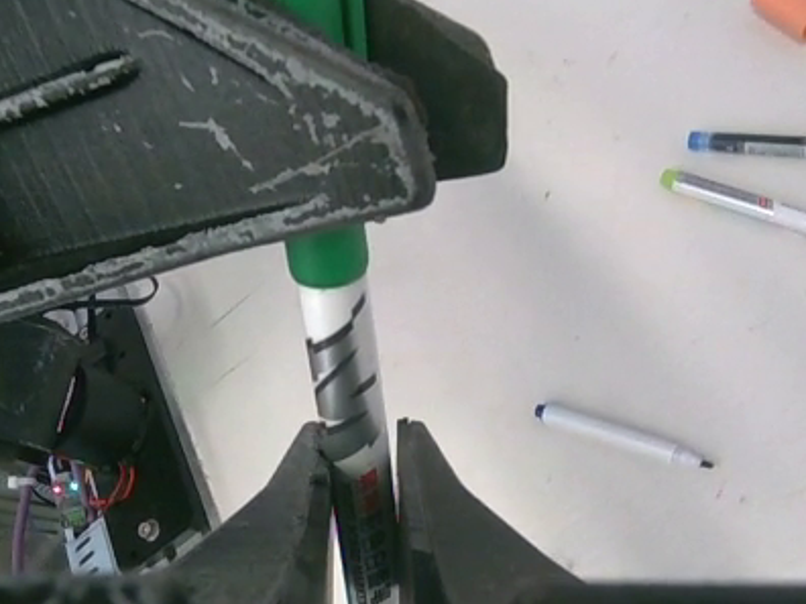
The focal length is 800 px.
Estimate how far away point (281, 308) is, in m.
0.516
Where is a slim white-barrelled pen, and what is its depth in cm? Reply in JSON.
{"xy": [552, 415], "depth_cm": 39.7}
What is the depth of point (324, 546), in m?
0.095
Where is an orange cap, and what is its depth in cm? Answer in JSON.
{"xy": [788, 1], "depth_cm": 39.6}
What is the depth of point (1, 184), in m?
0.103
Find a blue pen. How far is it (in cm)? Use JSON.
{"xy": [747, 143], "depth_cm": 39.3}
